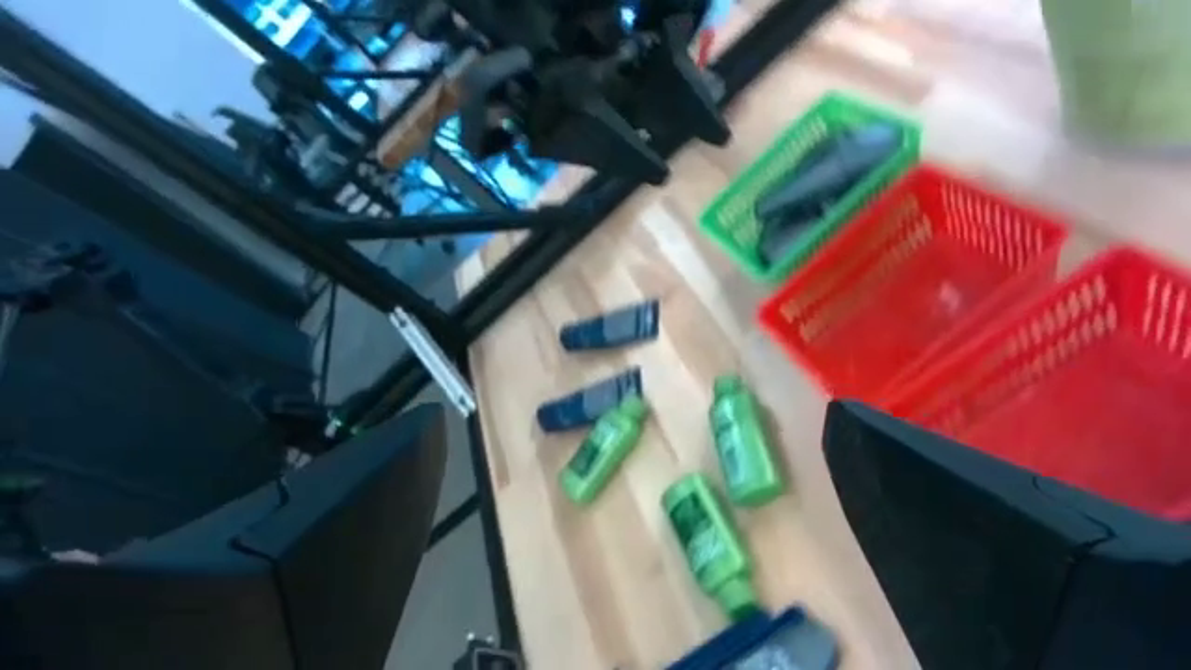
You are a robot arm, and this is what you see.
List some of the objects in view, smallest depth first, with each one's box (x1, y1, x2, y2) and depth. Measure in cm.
1. red plastic basket: [890, 249, 1191, 521]; 32.2 cm
2. light green bucket: [1040, 0, 1191, 149]; 32.4 cm
3. green bottle: [661, 473, 759, 620]; 38.6 cm
4. green bottle: [709, 374, 785, 506]; 39.9 cm
5. red plastic basket: [759, 164, 1066, 406]; 41.9 cm
6. green bottle: [560, 396, 648, 504]; 49.9 cm
7. green plastic basket: [700, 93, 921, 283]; 52.1 cm
8. dark blue object: [536, 367, 644, 432]; 54.9 cm
9. dark blue object: [558, 300, 659, 352]; 57.7 cm

